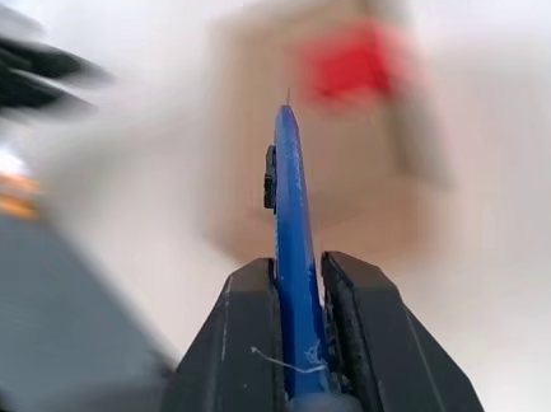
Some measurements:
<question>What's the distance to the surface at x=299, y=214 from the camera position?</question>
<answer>91 mm</answer>
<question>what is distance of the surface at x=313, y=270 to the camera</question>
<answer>80 mm</answer>
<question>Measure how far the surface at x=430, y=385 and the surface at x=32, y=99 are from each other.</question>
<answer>313 mm</answer>
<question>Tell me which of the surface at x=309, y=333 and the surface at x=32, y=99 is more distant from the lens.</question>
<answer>the surface at x=32, y=99</answer>
